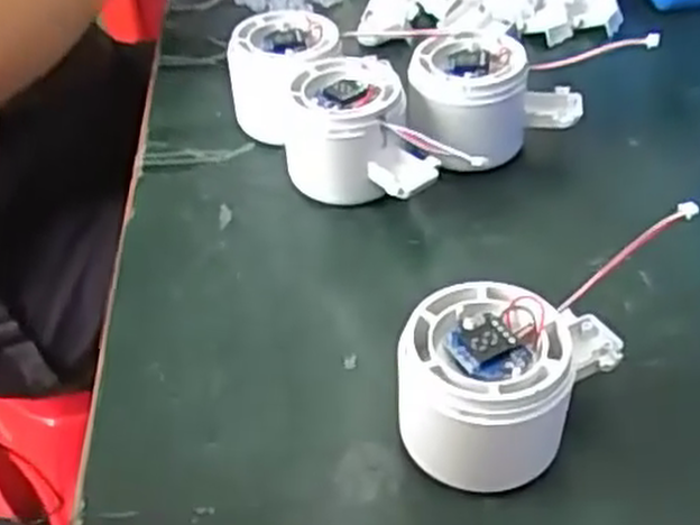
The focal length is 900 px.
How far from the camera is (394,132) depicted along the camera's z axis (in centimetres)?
41.5

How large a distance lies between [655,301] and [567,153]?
0.390 ft

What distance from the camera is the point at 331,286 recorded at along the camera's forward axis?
0.403 meters

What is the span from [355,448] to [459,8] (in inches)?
13.10

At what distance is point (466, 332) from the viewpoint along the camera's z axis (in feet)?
0.993

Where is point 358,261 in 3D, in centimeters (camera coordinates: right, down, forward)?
(0.4, 0.0, 41.3)

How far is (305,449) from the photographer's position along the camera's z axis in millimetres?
328

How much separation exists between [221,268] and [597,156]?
20.7 cm

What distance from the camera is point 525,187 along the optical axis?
45.3cm

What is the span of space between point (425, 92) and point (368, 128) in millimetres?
42

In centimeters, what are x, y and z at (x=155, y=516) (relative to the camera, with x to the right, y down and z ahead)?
(-6.8, 8.9, 31.2)

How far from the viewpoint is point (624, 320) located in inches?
14.72

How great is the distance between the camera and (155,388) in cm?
36.1

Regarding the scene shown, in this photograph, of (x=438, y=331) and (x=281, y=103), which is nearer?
(x=438, y=331)

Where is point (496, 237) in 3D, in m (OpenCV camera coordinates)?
(0.068, -0.012, 0.418)

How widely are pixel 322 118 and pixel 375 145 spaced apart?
28 millimetres

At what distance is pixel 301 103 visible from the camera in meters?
0.415

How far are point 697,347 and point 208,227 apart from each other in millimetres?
227

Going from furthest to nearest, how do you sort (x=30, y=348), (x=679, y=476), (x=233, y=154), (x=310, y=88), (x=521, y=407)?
(x=30, y=348)
(x=233, y=154)
(x=310, y=88)
(x=679, y=476)
(x=521, y=407)

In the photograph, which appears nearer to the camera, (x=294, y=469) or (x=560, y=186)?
(x=294, y=469)

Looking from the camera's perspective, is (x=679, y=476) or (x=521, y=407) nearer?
(x=521, y=407)

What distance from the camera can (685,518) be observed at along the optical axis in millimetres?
299

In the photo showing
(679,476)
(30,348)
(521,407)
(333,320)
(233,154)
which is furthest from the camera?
(30,348)
